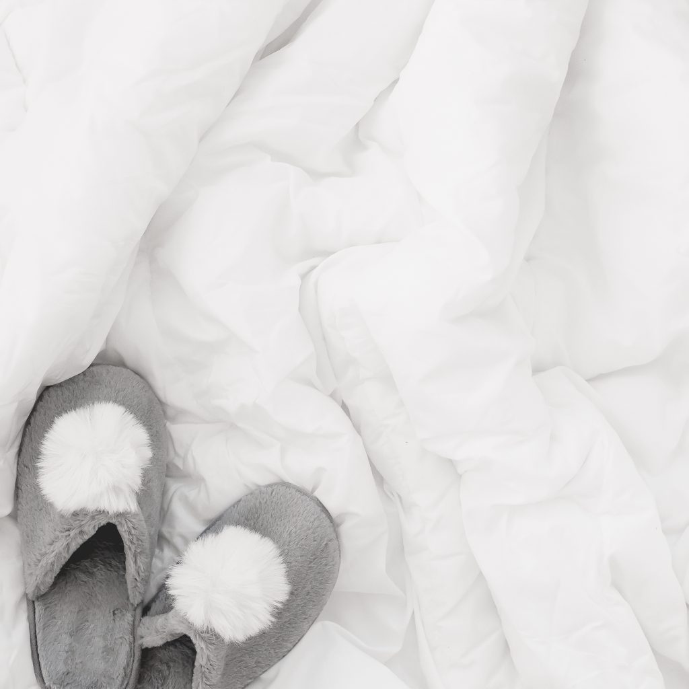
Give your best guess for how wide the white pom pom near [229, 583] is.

Approx. 7.8 centimeters.

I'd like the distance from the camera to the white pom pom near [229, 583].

Approx. 71.8 centimeters.

